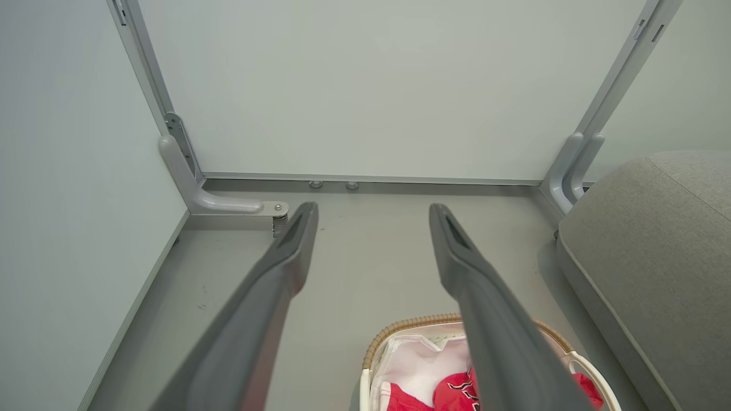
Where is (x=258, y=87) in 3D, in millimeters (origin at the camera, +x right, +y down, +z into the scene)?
(-219, -219, 562)

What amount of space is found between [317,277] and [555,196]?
25.91 inches

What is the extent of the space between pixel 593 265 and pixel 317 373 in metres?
0.521

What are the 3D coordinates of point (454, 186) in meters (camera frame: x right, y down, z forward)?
(0.269, -0.026, 0.860)

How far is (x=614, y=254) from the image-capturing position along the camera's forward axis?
0.451 metres

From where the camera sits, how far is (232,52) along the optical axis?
20.28 inches

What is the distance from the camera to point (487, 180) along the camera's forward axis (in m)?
0.773

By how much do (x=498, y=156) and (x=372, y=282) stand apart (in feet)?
1.498

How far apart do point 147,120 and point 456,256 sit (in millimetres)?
552

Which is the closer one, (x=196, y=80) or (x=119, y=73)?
(x=119, y=73)

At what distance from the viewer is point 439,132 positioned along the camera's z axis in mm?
664

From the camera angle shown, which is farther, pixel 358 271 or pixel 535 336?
pixel 358 271

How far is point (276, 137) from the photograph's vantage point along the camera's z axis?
2.098 ft

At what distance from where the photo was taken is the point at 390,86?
0.583 meters

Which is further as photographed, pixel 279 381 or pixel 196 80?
pixel 196 80

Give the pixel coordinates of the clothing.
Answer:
(445, 391)

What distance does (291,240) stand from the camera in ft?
0.287

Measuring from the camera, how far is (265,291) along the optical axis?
0.071 m
